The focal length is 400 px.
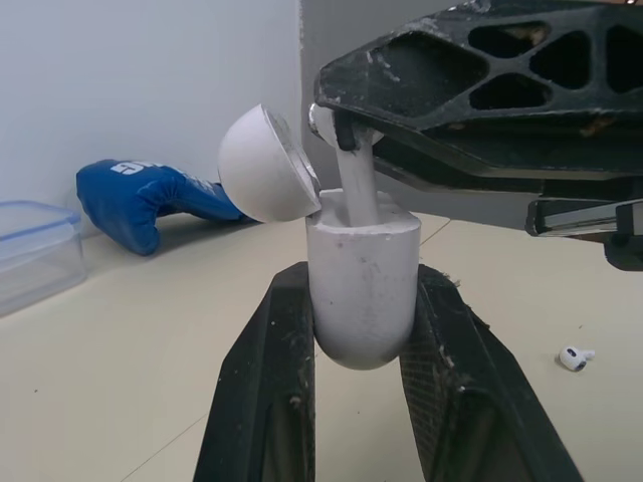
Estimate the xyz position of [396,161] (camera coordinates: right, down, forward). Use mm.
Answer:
(16, -17, 84)

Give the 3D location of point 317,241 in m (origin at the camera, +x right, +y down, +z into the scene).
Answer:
(-0.001, 0.000, 0.072)

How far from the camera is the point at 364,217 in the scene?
0.07 m

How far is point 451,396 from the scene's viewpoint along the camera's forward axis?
59 mm

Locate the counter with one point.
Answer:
(122,382)

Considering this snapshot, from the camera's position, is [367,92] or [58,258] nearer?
[367,92]

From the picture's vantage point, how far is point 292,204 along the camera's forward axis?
0.07m

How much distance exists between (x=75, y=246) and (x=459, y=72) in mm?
472

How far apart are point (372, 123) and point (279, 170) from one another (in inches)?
0.69

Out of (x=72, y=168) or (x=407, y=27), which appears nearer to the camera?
(x=407, y=27)

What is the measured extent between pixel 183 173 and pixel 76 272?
0.613 ft

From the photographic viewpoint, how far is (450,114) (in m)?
0.06

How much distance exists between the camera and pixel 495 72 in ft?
0.20

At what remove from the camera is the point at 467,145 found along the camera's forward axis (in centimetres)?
6.5

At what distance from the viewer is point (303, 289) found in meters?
0.08

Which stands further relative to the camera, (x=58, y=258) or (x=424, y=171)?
(x=58, y=258)

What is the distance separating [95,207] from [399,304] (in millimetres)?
575

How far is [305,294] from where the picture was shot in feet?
0.25
